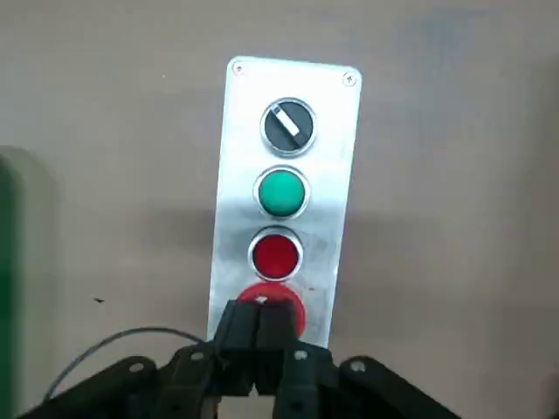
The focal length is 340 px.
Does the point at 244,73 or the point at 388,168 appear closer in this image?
the point at 244,73

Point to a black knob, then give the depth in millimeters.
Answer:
(288, 127), 160 millimeters

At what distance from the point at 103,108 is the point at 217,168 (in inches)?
3.72

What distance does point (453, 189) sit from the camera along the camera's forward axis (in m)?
0.246

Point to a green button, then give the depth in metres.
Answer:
(283,191), 0.173 metres

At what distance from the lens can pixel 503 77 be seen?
235mm

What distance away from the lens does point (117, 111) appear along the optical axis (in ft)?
0.804

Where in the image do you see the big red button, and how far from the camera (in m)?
[276,291], 0.175 m

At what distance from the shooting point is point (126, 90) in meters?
0.243

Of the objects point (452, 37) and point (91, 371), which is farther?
point (91, 371)

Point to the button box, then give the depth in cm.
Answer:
[336,175], 18.1 cm

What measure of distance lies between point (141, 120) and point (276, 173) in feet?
0.434

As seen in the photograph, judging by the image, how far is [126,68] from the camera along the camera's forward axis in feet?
0.790

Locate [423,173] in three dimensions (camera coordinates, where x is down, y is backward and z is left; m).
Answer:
(-0.029, -0.245, -0.103)

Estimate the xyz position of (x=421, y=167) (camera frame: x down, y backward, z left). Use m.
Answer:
(-0.033, -0.245, -0.101)

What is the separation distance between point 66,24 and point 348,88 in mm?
209

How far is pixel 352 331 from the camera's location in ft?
0.862

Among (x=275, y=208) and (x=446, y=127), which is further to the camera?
(x=446, y=127)

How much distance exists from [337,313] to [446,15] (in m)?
0.228

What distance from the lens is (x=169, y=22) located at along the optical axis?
9.29 inches

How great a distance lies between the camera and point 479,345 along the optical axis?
0.262 meters
